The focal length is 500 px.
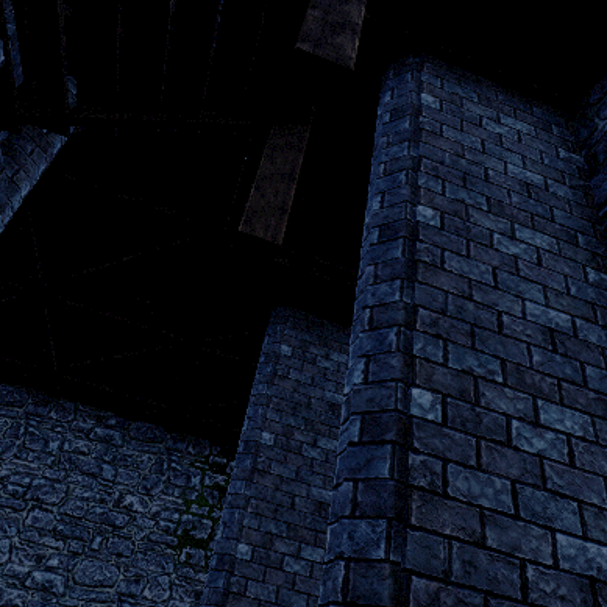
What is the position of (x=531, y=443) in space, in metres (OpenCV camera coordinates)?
(1.20, 0.76, 2.67)

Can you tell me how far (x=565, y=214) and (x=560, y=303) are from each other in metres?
1.04

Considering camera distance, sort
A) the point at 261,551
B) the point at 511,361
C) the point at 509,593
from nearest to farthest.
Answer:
the point at 509,593
the point at 511,361
the point at 261,551

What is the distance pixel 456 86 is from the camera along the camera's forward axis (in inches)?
193

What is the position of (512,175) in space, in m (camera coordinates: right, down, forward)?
(1.65, -0.98, 4.28)

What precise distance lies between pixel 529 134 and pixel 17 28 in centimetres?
423

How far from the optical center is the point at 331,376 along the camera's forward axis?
7.56 m

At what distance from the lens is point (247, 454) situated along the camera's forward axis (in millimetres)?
6445

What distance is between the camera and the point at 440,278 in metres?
3.24

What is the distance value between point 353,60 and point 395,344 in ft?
5.60

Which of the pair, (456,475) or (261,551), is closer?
(456,475)

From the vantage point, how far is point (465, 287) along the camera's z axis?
128 inches

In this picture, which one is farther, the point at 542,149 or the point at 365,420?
the point at 542,149

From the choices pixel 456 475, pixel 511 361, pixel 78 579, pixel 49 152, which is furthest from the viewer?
pixel 78 579

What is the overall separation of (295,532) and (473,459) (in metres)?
4.14

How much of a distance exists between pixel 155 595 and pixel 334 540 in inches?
395

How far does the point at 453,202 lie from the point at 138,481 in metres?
10.5

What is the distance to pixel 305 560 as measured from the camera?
18.9 ft

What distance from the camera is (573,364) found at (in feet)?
10.4

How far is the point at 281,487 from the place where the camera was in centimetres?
623

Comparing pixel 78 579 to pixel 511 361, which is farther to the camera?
pixel 78 579

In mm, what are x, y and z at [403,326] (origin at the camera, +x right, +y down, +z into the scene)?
(565, 155, 2930)

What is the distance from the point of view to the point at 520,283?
11.4 feet
